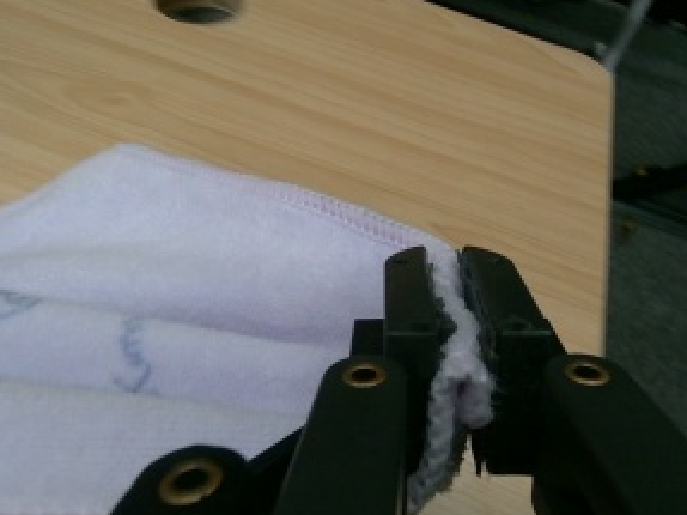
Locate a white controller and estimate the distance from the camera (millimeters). Can't see any white controller.
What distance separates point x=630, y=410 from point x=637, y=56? 1851 mm.
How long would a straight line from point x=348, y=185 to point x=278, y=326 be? 90 mm.
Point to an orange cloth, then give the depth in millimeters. No orange cloth in view.
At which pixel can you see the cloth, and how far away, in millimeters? x=168, y=279, 174 mm
